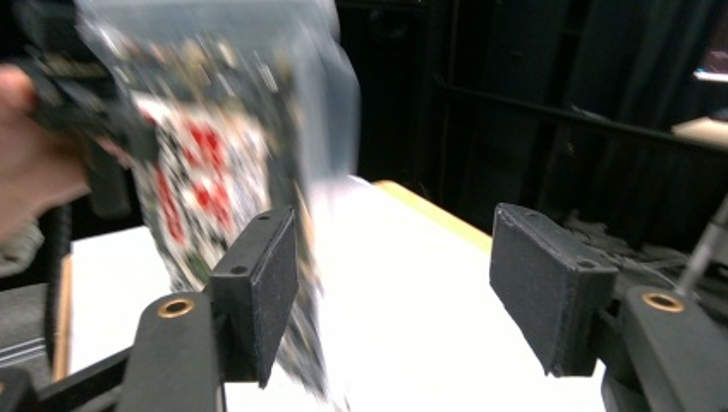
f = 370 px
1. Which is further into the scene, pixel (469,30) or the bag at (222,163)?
pixel (469,30)
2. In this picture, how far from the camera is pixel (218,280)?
6.9cm
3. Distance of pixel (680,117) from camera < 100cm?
no
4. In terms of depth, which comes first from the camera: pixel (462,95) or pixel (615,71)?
pixel (462,95)
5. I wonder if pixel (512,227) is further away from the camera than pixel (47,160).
no
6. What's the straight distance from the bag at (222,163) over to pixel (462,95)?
136.0cm
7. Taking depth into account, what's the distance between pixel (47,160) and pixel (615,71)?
204.0cm
